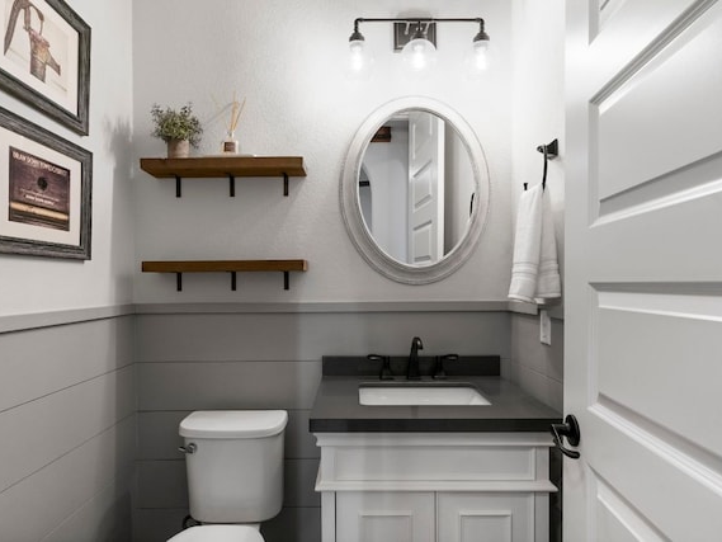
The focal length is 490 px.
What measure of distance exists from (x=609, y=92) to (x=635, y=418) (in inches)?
22.6

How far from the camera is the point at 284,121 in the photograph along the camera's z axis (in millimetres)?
2062

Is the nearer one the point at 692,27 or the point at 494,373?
the point at 692,27

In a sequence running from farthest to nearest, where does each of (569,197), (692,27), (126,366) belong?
(126,366), (569,197), (692,27)

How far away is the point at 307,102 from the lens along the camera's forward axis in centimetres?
206

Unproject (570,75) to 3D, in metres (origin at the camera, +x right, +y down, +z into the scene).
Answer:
(0.46, -0.43, 1.08)

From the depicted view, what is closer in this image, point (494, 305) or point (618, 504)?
point (618, 504)

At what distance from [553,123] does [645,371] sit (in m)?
1.09

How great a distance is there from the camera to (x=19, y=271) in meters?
1.33

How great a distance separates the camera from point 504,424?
4.76 feet

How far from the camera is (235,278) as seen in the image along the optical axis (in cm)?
204

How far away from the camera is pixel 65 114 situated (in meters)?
1.52

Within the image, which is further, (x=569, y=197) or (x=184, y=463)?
(x=184, y=463)

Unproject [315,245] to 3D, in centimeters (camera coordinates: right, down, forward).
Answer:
(-19, -11, 207)

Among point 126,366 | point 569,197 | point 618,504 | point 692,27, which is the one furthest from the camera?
point 126,366

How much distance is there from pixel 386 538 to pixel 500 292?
1.09m

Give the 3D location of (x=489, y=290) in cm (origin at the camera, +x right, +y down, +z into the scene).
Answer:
(55, 8, 211)

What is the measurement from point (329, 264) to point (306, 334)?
12.2 inches

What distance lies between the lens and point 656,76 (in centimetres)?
75

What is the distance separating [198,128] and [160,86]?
264 mm

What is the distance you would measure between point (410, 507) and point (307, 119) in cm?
151

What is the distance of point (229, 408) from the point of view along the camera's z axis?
204cm

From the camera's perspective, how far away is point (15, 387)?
1298mm
